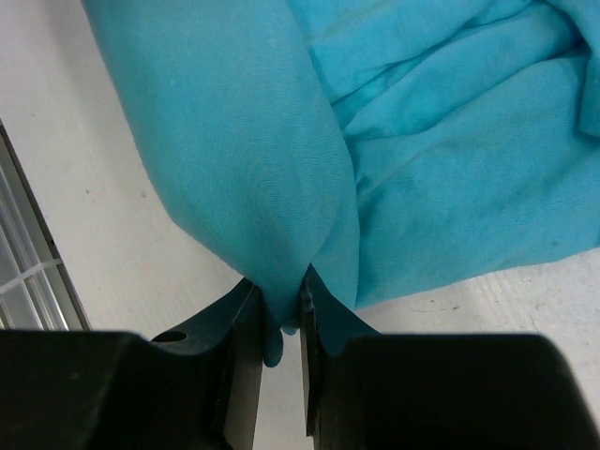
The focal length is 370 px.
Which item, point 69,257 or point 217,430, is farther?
point 69,257

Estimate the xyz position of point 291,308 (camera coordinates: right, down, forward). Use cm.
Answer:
(-0.3, 2.8, 13.0)

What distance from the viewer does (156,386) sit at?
4.1 centimetres

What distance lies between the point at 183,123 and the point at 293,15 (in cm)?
7.7

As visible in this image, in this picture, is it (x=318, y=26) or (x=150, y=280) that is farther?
(x=150, y=280)

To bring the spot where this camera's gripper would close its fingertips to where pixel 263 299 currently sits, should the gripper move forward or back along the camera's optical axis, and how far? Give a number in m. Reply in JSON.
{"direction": "back", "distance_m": 0.035}

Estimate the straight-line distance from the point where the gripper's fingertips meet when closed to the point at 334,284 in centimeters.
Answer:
2.2

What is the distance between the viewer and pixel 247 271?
5.18 inches

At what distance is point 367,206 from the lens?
0.538 feet

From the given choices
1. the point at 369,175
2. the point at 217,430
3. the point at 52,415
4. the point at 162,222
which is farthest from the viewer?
the point at 162,222

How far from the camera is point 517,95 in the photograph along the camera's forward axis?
142mm

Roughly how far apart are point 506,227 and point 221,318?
123mm

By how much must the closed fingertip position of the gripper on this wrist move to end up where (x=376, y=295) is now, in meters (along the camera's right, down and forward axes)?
(0.041, 0.013, 0.018)

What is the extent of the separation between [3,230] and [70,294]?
6.3 cm

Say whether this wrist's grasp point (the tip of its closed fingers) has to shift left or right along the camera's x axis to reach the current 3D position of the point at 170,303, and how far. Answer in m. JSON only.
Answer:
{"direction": "left", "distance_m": 0.066}

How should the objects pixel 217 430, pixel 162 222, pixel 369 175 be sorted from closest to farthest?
1. pixel 217 430
2. pixel 369 175
3. pixel 162 222

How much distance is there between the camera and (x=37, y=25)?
21.2 cm

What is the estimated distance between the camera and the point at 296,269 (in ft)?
0.433

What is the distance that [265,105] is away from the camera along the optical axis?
14.5 cm

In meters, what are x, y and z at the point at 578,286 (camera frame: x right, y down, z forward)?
(0.119, 0.024, 0.155)

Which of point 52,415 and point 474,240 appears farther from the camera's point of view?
point 474,240

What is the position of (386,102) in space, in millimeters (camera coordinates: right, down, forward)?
(38, -56, 160)

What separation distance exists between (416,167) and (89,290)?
194mm

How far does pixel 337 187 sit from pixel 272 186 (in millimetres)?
28

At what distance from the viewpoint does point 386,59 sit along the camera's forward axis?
0.158 metres

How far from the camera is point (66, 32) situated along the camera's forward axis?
0.680 feet

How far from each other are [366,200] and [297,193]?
38 mm
